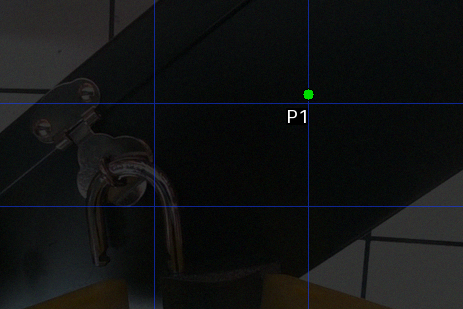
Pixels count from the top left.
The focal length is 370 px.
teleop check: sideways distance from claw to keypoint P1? Right 30 mm
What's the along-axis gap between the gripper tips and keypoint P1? 27 mm
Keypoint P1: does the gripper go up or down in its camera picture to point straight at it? Up
